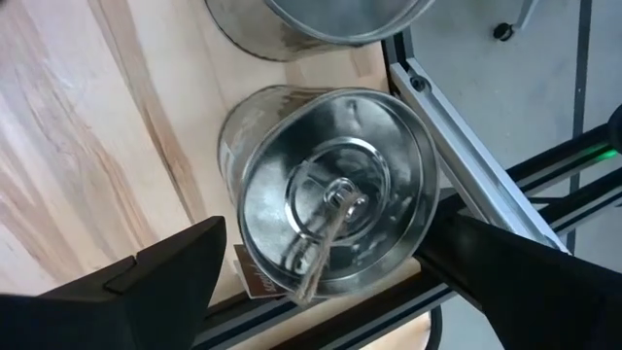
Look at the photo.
- the silver candle stick holder at pixel column 334, row 190 distance from fingertips: 2.9 cm
